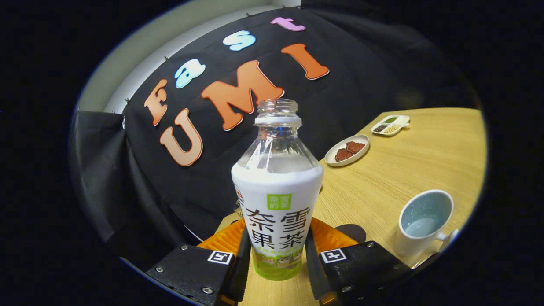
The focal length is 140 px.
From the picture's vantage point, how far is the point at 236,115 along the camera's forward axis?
0.63 meters

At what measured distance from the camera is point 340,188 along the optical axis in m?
0.36

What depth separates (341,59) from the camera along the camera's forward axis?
598mm

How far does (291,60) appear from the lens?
1.973 ft

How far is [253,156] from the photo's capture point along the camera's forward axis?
0.08 metres

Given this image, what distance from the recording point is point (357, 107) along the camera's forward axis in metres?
0.63

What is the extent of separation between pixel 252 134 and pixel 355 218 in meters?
0.55

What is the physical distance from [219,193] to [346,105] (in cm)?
84.4

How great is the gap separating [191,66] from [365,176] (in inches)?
42.34

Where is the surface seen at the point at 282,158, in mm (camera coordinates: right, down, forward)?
(6, 3, 79)

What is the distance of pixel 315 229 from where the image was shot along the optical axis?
0.342ft

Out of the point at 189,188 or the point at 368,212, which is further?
the point at 189,188

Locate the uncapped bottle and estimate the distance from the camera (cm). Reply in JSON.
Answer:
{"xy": [277, 186], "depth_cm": 7.1}

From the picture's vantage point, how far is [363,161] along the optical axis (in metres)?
0.39

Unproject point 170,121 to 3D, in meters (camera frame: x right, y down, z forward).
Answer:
(-0.581, -0.212, 0.662)

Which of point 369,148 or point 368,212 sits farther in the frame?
point 369,148

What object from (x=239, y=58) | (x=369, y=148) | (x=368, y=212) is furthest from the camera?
(x=239, y=58)

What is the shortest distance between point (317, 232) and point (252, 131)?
58.8 centimetres
